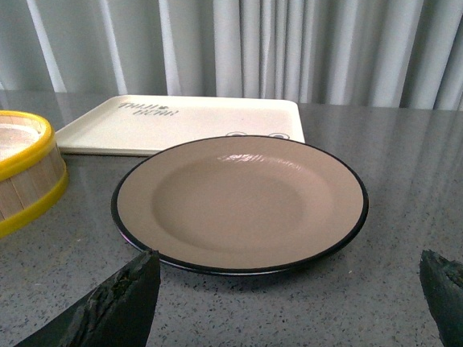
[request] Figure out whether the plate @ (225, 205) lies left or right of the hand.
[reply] left
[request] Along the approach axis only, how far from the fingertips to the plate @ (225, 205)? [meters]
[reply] about 0.195 m
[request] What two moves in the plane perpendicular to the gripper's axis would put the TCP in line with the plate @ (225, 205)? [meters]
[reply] left 0.040 m, down 0.108 m
